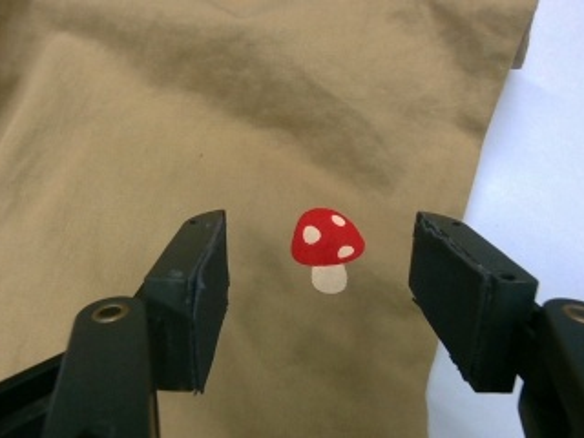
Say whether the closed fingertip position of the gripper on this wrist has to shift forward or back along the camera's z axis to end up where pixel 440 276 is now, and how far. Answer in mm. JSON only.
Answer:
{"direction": "back", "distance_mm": 30}

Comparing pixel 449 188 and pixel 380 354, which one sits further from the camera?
pixel 449 188

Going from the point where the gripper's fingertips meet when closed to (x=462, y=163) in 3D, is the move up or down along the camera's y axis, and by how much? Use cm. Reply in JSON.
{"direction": "up", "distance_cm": 2.4}

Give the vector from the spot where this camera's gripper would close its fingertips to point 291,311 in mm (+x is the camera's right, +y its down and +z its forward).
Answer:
(-7, 18, -6)

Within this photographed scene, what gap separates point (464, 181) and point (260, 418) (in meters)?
0.10

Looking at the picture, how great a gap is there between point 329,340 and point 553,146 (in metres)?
0.13

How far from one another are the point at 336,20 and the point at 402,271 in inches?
3.85

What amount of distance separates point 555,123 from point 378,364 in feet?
0.43

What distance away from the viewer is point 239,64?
137mm

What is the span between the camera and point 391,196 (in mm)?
122

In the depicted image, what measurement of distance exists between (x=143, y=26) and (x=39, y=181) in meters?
0.07

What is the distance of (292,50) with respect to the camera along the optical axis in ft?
0.47

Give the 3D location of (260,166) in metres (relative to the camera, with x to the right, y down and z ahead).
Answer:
(-0.011, -0.018, 0.136)

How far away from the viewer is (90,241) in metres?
0.11

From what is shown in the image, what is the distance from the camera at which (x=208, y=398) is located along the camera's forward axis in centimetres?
10.4

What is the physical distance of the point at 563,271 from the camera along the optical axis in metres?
0.14

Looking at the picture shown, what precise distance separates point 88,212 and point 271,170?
5.8 centimetres

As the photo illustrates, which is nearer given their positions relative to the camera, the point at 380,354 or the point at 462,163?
the point at 380,354

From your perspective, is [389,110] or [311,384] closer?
[311,384]

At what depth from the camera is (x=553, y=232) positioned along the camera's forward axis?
14.7 centimetres

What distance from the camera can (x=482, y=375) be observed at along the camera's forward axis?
72 mm

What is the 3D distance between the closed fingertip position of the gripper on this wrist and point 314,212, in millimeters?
11

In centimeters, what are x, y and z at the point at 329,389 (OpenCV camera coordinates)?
(0.9, 4.2, 9.9)

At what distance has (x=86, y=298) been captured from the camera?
0.10 m

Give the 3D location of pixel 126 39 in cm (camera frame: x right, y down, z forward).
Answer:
(-5.8, -6.3, 13.7)
